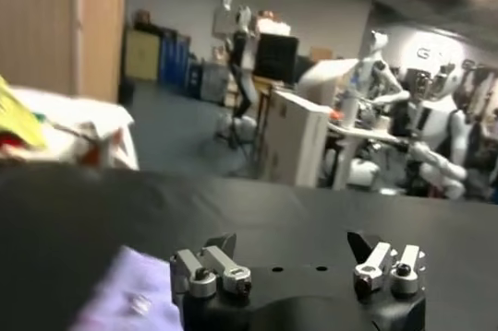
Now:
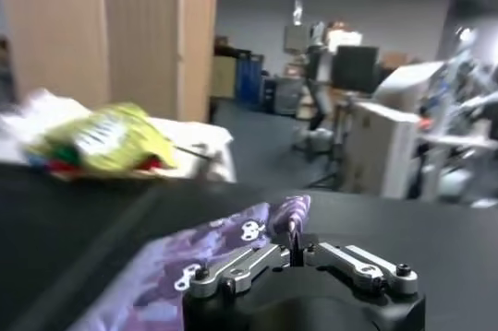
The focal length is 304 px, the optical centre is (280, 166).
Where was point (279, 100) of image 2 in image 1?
[206, 86]
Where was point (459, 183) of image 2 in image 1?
[369, 173]
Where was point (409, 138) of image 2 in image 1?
[321, 129]
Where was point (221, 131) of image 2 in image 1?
[120, 111]
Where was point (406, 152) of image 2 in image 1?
[318, 142]
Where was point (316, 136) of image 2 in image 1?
[240, 125]
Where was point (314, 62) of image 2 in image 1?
[239, 48]
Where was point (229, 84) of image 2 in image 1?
[152, 64]
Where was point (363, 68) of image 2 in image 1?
[284, 58]
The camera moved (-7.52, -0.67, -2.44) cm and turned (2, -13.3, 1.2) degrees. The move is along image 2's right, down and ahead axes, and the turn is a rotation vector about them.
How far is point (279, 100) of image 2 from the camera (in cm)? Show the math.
Match in image 1: (206, 86)
Lens distortion: small
Corrected for the turn = (206, 86) rotated by (-2, 13.3, -1.2) degrees = (277, 100)
Shift in x = 277 - 279 = -2 px, too small to triangulate
Estimated depth ≈ 631.5 cm
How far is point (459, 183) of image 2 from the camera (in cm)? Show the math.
Match in image 1: (369, 173)
Lens distortion: small
Corrected for the turn = (369, 173) rotated by (-2, 13.3, -1.2) degrees = (453, 182)
Shift in x = 453 - 459 = -6 px, too small to triangulate
Estimated depth ≈ 282.8 cm
